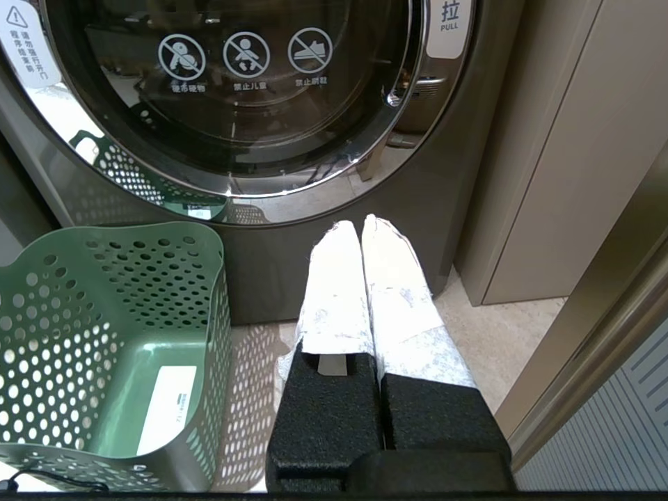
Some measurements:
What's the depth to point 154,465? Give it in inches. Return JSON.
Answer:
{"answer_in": 20.3}
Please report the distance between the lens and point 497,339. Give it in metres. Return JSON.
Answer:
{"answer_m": 0.850}
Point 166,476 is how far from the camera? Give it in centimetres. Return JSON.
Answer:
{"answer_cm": 54.1}
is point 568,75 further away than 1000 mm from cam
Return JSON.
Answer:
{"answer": false}
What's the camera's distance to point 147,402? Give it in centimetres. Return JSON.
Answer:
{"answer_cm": 77.9}
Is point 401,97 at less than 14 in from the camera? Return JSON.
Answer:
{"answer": false}
